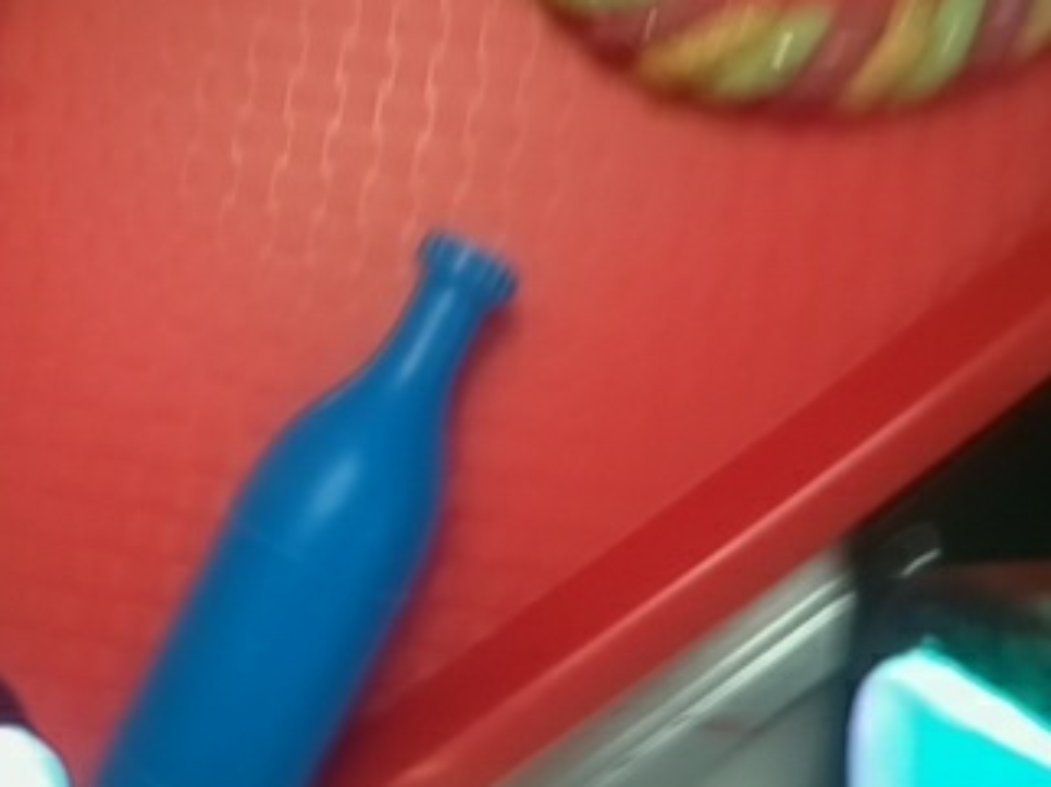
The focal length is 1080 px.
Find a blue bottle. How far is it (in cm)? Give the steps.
Position in the image: (246, 700)
Edges: (230, 516), (399, 603)
Size in pixels = sqrt((399 - 230)^2 + (603 - 516)^2) = 190 px
Real size: about 2.9 cm
Distance from the camera = focal length * real size / size in pixels = 1080 * 2.9 / 190 = 16.5 cm
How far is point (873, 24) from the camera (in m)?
0.190
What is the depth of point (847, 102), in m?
0.194
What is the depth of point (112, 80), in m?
0.202
